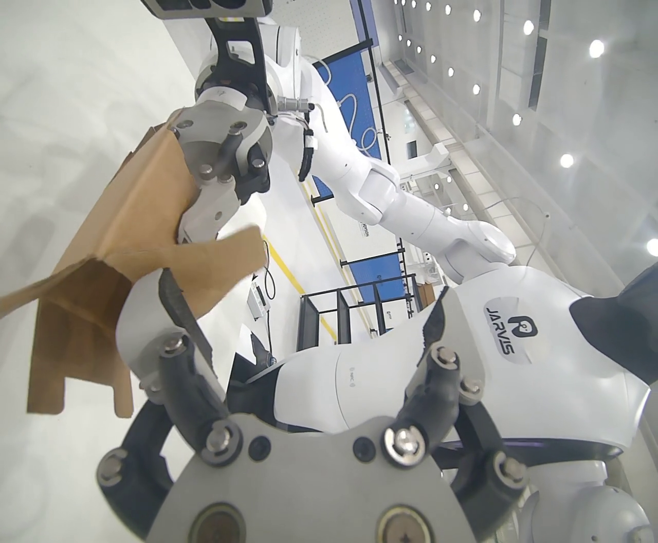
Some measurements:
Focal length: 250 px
**The surface at <557, 452> vs the surface at <232, 186>: is the first one farther from the camera? Return a boolean.**
true

**whether the surface at <488, 513> is farther from the viewer than the surface at <504, 108>
Return a boolean.**
false

**Relative to the camera, is the surface at <540, 422> nearer than the surface at <138, 425>? Return a boolean.**
false

**How far would I have to move to get from the surface at <488, 513> to the surface at <504, 108> in a straight line? No need to be exact.**
about 559 centimeters

**Is the surface at <128, 500> less than 3 centimeters from the camera? Return a boolean.**
false

**Distance of the surface at <557, 452> relative to the surface at <540, 422>? No need to be exact.**
about 5 centimeters

